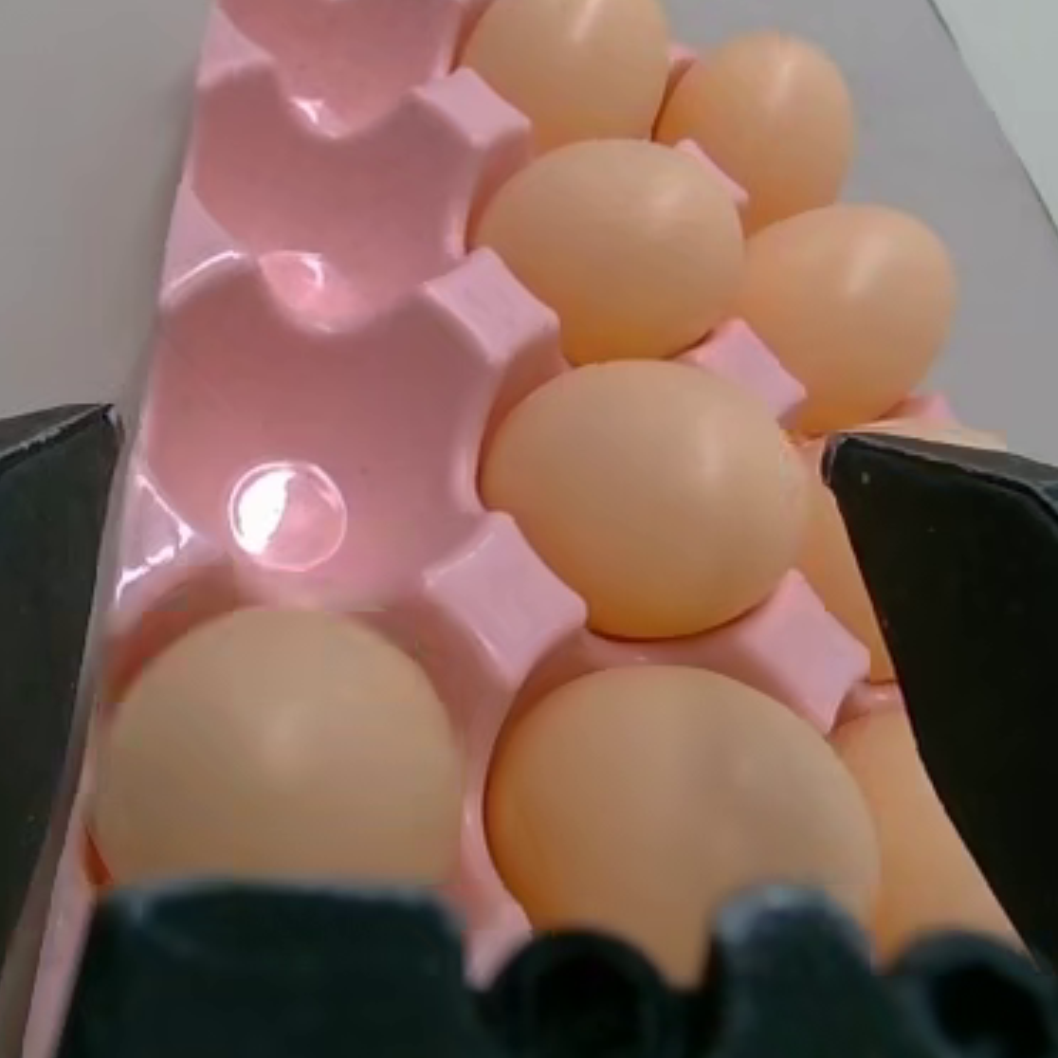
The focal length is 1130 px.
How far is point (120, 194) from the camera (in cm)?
19.7
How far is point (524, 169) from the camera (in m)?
0.196
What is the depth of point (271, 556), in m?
0.155
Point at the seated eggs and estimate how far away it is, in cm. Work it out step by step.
Location: (274, 740)
Endpoints: (101, 746), (457, 750)
Apparent size = √((457 − 101)² + (750 − 746)²) = 356 px
Actual size ≈ 3.7 cm
Distance from the camera = focal length × actual size / apparent size = 1130 × 3.7 / 356 = 11.7 cm
